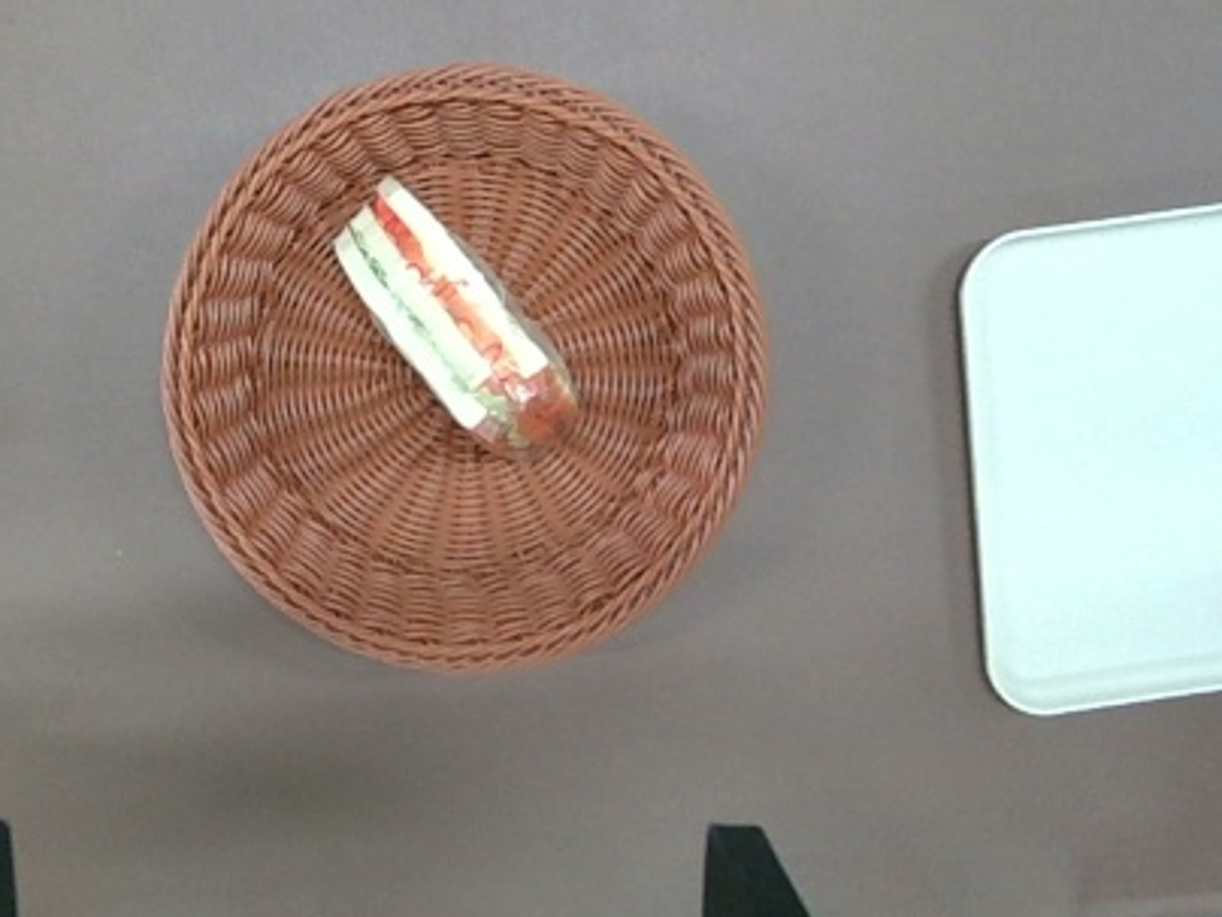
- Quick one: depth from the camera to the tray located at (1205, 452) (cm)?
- 63.4 centimetres
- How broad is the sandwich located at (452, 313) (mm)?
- 51 millimetres
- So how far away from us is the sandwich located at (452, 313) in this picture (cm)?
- 52.1 centimetres
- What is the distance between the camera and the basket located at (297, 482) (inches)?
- 24.3 inches
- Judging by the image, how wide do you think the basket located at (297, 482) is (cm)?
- 29.2 centimetres
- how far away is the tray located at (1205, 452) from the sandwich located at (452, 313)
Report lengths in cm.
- 42.9 centimetres
